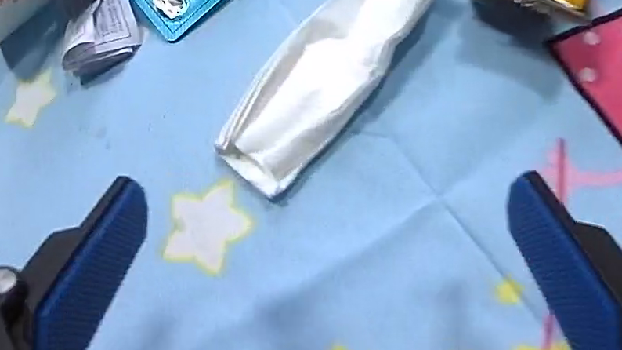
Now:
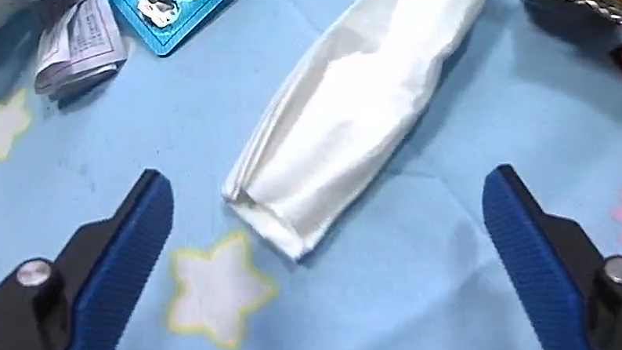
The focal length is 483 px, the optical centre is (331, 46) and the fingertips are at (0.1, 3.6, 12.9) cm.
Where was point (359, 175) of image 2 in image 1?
[324, 131]
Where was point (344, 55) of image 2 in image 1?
[318, 40]
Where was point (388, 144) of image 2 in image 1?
[348, 107]
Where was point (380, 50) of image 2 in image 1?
[348, 37]
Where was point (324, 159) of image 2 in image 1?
[297, 119]
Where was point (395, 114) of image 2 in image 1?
[354, 84]
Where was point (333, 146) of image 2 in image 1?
[305, 109]
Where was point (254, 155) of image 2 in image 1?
[241, 116]
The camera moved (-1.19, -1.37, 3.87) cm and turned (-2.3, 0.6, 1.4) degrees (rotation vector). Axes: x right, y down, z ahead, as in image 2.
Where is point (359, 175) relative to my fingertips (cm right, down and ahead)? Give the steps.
In image 1: (324, 131)
Lens distortion: small
With the camera's turn undone = (324, 131) rotated by (2.3, -0.6, -1.4) degrees = (321, 111)
Parallax in y = 111 - 175 = -64 px
Pixels from centre = 111 - 46 = 65 px
Depth = (focal length × move down - pixels from centre × move ahead) / parallax = (483 × (-1.37) - 65 × 3.87) / (-64) = (-661.71 - 251.55) / (-64) = -913.26 / (-64) = 14.3 cm
Right of the camera = (x - centre x) × depth / focal length = (359 - 331) × 14.3 / 483 = 0.8 cm
Down from the camera = (y - centre y) × depth / focal length = (175 - 46) × 14.3 / 483 = 3.8 cm
Offset = (right, down, depth) - fingertips = (0.8, 3.8, 14.3) - (0.1, 3.6, 12.9) = (0.7, 0.2, 1.4) cm
Between the fingers? maybe
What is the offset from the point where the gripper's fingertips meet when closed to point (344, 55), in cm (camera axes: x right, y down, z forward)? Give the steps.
In image 1: (318, 40)
Lens distortion: small
With the camera's turn undone = (318, 40) rotated by (2.3, -0.6, -1.4) degrees = (313, 21)
Parallax in y = 21 - 55 = -34 px
Pixels from centre = 21 - 46 = -25 px
Depth = (focal length × move down - pixels from centre × move ahead) / parallax = (483 × (-1.37) - (-25) × 3.87) / (-34) = (-661.71 - (-96.75)) / (-34) = -564.96 / (-34) = 16.6 cm
Right of the camera = (x - centre x) × depth / focal length = (344 - 331) × 16.6 / 483 = 0.4 cm
Down from the camera = (y - centre y) × depth / focal length = (55 - 46) × 16.6 / 483 = 0.3 cm
Offset = (right, down, depth) - fingertips = (0.4, 0.3, 16.6) - (0.1, 3.6, 12.9) = (0.3, -3.3, 3.7) cm
Between the fingers? no
